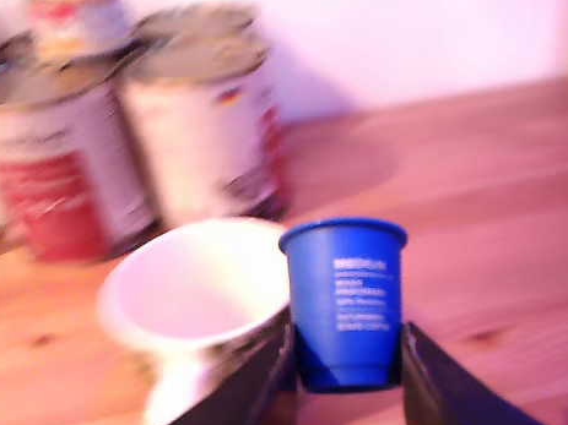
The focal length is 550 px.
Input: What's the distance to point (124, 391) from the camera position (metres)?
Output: About 0.285 m from the camera.
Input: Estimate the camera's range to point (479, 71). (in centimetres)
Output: The camera is 55.0 cm from point (479, 71).
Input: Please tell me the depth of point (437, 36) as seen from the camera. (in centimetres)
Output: It's about 52.0 cm away.
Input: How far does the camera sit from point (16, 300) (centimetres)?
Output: Roughly 35.9 cm.
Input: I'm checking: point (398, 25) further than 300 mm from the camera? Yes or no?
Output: yes
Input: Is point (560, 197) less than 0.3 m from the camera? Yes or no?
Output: no
